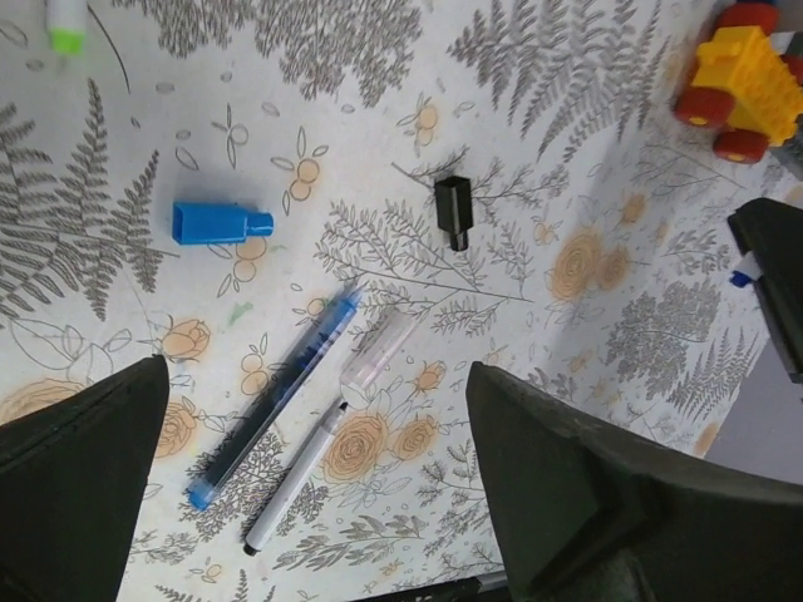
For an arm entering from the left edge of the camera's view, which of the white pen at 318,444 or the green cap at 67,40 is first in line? the green cap
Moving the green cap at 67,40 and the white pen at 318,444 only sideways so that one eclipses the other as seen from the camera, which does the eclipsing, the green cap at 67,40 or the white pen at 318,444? the green cap
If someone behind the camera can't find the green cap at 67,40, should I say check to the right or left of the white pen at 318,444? left
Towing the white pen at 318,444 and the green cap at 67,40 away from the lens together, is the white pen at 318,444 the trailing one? no
